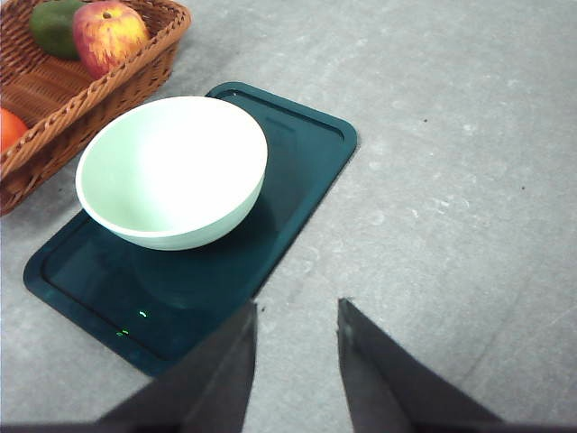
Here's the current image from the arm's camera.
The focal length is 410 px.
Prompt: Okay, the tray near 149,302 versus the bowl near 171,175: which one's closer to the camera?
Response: tray

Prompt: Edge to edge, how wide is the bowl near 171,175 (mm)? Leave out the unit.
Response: 128

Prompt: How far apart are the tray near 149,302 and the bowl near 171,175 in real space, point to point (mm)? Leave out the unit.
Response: 106

